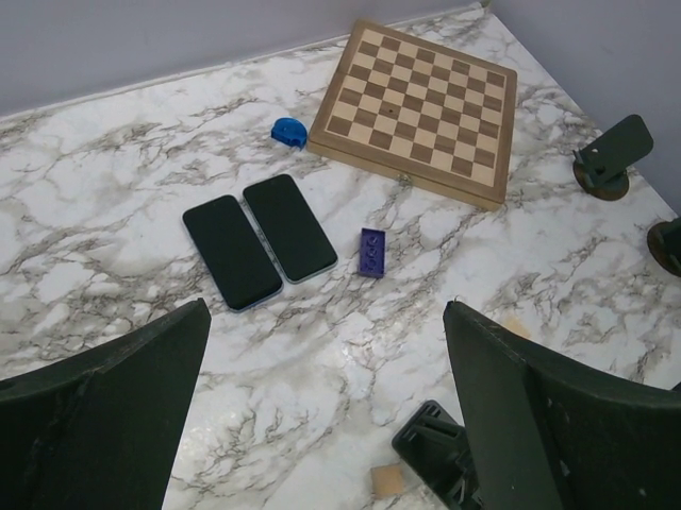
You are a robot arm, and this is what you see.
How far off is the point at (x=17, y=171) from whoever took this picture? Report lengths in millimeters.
509
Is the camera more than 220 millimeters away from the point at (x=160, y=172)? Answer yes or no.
Yes
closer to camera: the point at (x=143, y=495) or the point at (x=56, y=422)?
point at (x=56, y=422)
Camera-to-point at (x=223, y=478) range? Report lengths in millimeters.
408
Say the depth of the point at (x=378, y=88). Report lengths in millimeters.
637
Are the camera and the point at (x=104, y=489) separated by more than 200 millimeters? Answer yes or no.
No
